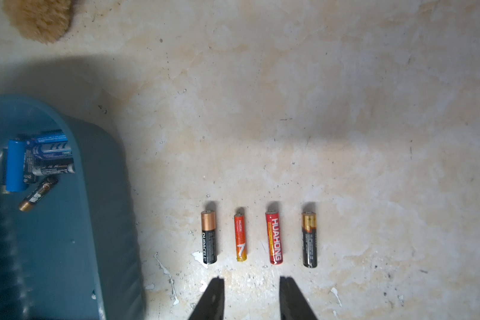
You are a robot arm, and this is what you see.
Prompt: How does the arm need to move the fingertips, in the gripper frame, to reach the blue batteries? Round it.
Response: That's 20 centimeters to the left, 2 centimeters up and 12 centimeters forward.

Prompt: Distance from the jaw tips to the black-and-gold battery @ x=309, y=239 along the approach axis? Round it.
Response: That'd be 8 centimeters.

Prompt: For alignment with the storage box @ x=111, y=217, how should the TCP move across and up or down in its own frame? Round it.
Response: In the end effector's frame, pointing the fingers straight at the storage box @ x=111, y=217 calls for a shift of 12 centimeters to the left and 2 centimeters down.

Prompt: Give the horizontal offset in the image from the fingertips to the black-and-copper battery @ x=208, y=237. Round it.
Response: Roughly 4 centimeters to the left.

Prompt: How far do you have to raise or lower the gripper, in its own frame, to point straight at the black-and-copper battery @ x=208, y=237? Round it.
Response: The up/down move of the end effector in its own frame that lines it up with the black-and-copper battery @ x=208, y=237 is 5 centimeters down.

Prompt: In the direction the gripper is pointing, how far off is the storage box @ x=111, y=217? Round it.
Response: About 8 centimeters, forward only.

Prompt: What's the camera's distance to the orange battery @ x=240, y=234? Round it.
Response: Looks like 20 centimeters.

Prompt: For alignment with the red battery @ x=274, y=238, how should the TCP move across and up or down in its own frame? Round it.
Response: Aligning the claw with the red battery @ x=274, y=238 in the gripper's frame takes 3 centimeters to the right and 5 centimeters down.

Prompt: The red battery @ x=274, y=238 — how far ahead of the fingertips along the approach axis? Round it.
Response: Roughly 9 centimeters ahead of the tips.

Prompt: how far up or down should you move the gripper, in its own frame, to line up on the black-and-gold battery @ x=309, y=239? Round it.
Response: For the arm to point straight at the black-and-gold battery @ x=309, y=239, its up/down shift in the end effector's frame is 5 centimeters down.

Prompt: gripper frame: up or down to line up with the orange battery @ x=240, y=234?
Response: In the end effector's frame, pointing straight at the orange battery @ x=240, y=234 requires the gripper to move down.

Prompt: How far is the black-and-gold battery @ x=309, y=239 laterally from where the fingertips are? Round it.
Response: 6 centimeters to the right or so.

